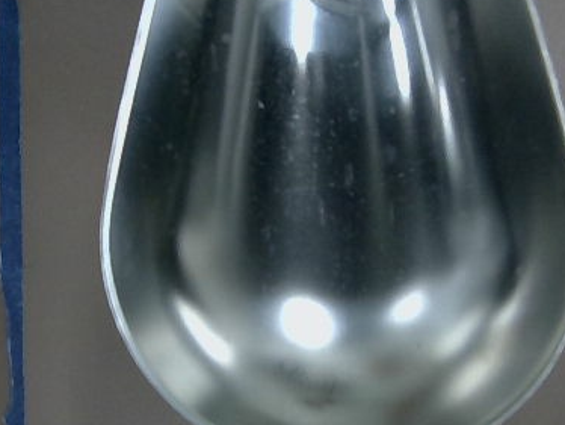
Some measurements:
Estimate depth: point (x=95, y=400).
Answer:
About 33.0 centimetres.
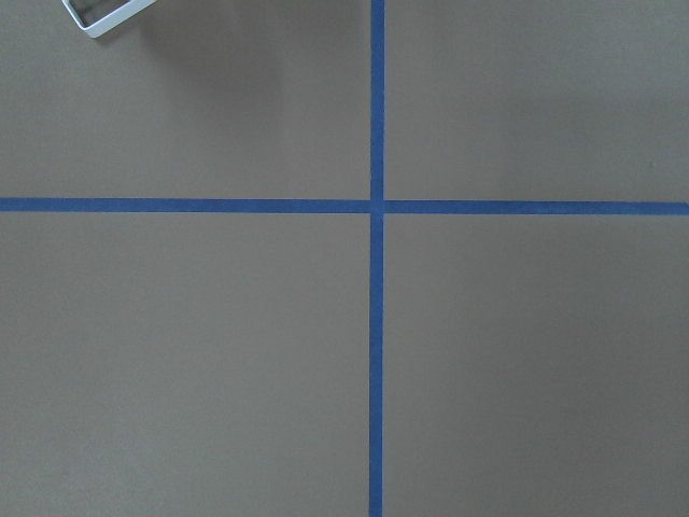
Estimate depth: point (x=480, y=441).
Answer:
About 37.3 centimetres.
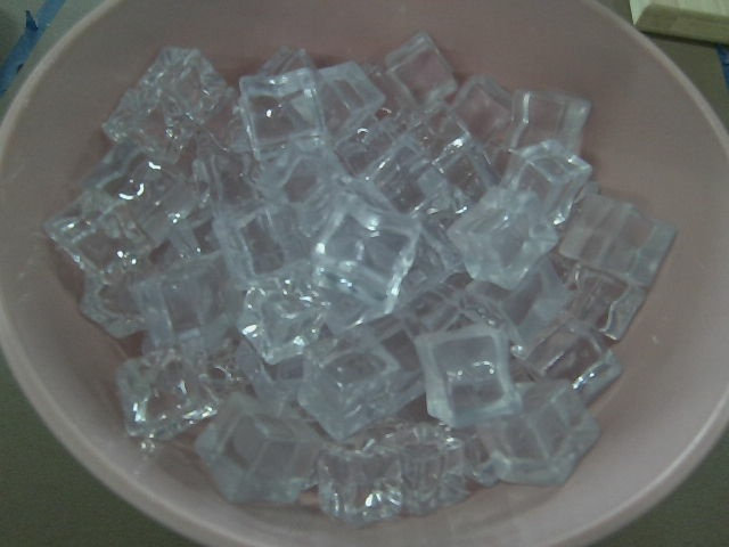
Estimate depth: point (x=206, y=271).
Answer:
About 15.7 centimetres.
